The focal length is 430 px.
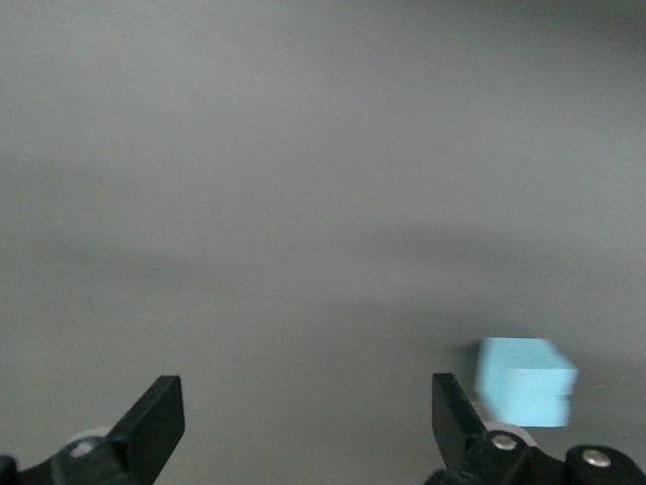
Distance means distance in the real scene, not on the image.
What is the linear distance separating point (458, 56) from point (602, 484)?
0.357 metres

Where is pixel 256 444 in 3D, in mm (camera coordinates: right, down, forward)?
(-74, 226, 480)

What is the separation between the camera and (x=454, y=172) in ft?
1.295

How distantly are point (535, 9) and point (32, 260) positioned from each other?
0.522 meters

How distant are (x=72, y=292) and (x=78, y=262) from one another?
3.4 cm

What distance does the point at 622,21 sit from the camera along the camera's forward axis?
0.357m

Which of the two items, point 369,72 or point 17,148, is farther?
point 17,148

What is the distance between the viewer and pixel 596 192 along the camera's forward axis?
39.6 cm

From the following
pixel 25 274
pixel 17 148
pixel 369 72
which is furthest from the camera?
pixel 25 274

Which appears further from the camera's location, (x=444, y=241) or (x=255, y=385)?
(x=255, y=385)

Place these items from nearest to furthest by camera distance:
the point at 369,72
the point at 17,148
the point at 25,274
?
the point at 369,72, the point at 17,148, the point at 25,274

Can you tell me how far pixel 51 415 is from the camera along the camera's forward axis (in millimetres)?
478

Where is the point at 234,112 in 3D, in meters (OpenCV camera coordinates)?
(-0.079, -0.117, 0.386)

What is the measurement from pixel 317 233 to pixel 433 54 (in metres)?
0.191

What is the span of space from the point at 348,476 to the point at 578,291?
1.062 ft

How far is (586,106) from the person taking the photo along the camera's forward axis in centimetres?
37.6

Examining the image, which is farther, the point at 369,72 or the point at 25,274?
the point at 25,274

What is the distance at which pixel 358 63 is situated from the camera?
0.372m

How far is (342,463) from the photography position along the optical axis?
0.484m

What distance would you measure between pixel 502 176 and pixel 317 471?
379mm

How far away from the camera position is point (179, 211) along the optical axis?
0.412 meters

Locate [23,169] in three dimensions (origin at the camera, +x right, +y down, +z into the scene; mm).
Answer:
(-280, -68, 406)

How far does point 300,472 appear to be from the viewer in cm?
48.9
